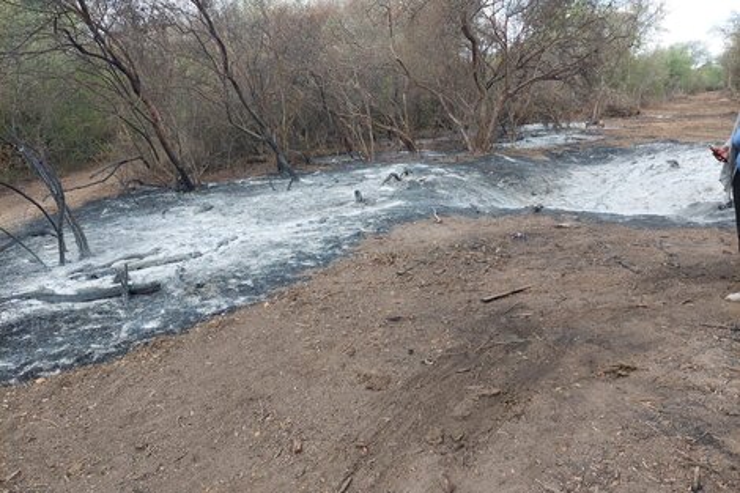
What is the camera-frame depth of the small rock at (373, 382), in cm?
372.3
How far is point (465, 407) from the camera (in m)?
3.264
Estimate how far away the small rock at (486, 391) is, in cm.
336.7
